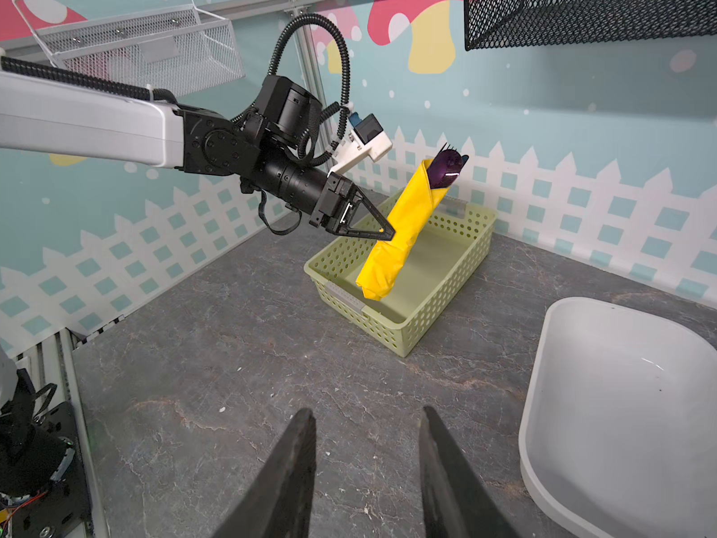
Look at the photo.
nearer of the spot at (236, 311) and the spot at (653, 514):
spot at (653, 514)
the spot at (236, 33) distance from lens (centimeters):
65
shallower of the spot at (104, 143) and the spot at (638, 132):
spot at (104, 143)
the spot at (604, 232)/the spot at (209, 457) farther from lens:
spot at (604, 232)
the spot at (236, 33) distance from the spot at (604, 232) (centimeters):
82
